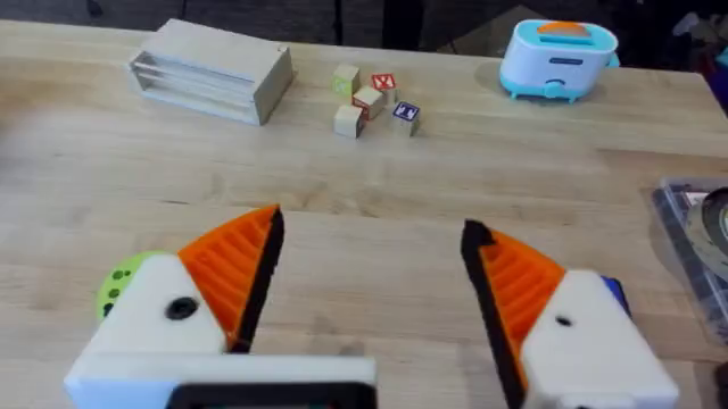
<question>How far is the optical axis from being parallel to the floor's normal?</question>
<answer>~34°.</answer>
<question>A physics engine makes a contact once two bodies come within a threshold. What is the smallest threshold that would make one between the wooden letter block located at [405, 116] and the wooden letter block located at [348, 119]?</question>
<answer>~38 millimeters.</answer>
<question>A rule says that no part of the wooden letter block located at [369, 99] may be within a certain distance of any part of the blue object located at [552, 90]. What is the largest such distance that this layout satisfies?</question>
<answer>~172 millimeters.</answer>
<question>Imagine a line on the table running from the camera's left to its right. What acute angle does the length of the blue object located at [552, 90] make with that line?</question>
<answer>~12°.</answer>
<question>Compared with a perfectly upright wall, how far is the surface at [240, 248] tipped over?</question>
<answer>~67°.</answer>
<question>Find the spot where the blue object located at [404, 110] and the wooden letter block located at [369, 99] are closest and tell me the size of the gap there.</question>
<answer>~25 millimeters.</answer>
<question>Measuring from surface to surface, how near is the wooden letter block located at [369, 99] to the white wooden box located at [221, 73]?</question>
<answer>~100 millimeters.</answer>
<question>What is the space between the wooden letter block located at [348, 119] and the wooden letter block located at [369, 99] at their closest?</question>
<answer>~10 millimeters.</answer>
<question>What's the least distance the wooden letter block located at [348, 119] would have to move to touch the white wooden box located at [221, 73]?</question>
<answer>~88 millimeters.</answer>
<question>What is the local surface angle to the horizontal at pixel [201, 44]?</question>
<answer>~2°.</answer>
